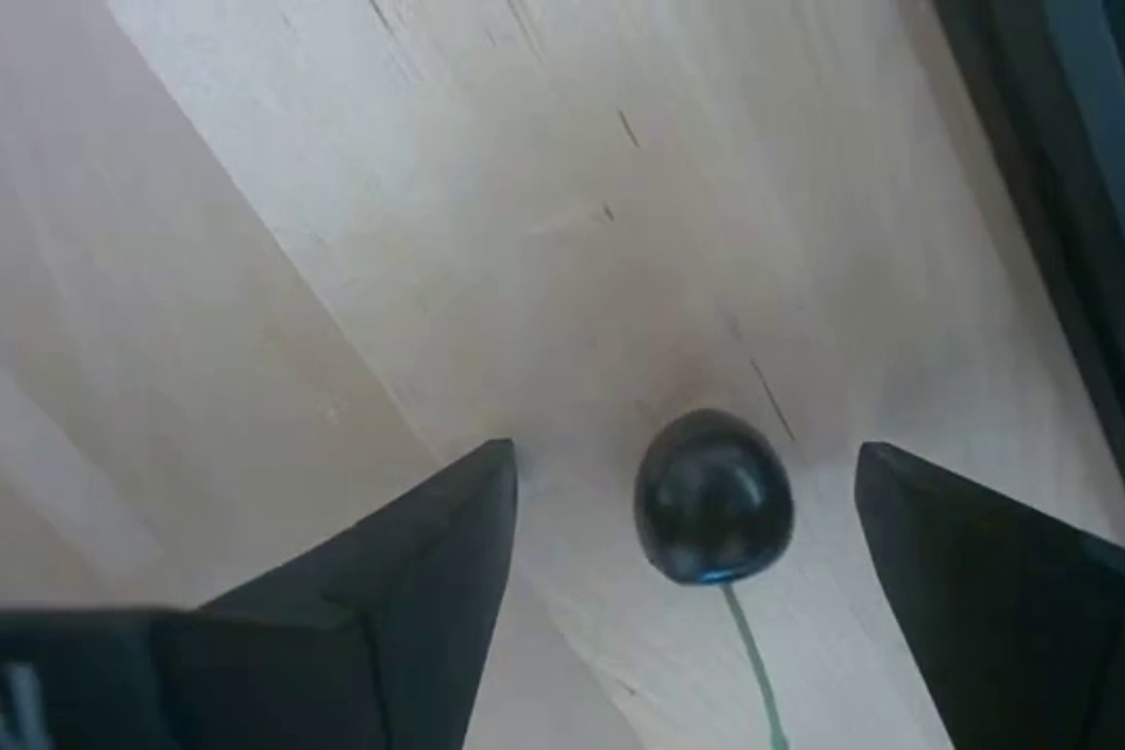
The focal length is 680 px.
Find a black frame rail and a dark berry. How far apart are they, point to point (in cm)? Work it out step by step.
Black frame rail: pixel (1115, 209), depth: about 8.8 cm
Dark berry: pixel (713, 496), depth: about 9.9 cm
Difference in the image plane: about 6.5 cm
Depth difference = 9.9 - 8.8 = 1.1 cm
Straight-line distance = sqrt(difference in the image plane^2 + depth difference^2) = sqrt(6.5^2 + 1.1^2) = 6.6 cm
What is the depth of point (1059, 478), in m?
0.115
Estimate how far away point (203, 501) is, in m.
0.110
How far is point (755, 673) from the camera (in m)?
0.124
